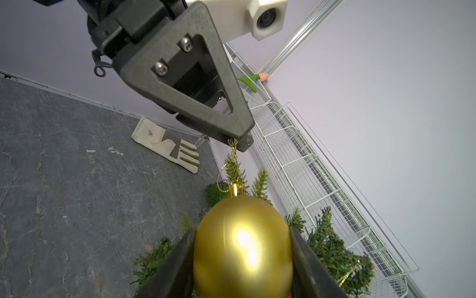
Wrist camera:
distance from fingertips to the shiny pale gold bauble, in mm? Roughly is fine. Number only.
26
